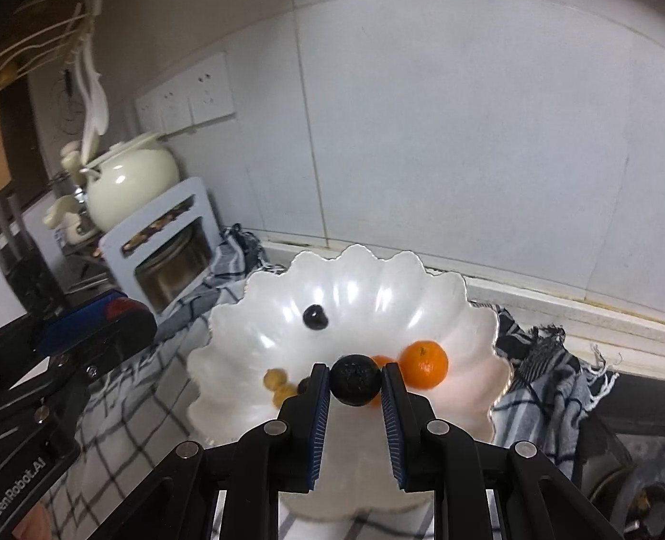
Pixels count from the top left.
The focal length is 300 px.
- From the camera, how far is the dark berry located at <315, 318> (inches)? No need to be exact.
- about 13 inches
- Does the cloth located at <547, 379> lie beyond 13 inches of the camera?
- no
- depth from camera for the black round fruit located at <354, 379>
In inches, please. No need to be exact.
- about 4 inches
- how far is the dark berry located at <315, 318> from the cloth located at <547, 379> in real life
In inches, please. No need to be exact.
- about 10 inches
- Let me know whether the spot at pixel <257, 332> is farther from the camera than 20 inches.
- no
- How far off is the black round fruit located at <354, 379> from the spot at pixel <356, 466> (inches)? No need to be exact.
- about 6 inches
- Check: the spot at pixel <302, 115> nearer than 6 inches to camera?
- no
